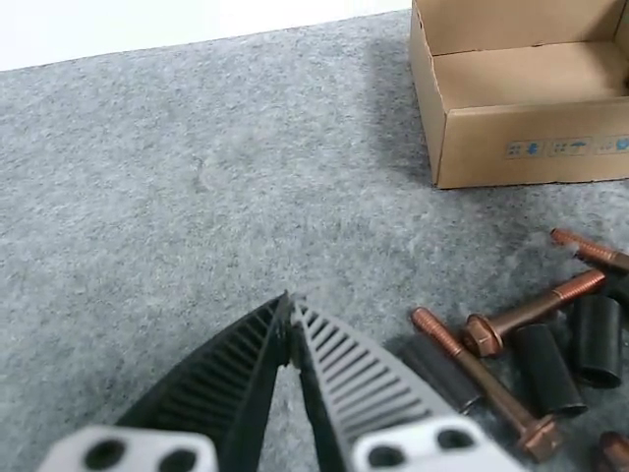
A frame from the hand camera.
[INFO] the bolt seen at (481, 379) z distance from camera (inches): 7
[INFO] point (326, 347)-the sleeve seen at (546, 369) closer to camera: point (326, 347)
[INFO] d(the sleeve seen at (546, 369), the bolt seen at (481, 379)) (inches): 1
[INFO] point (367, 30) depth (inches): 15
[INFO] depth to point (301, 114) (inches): 13
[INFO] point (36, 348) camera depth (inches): 9
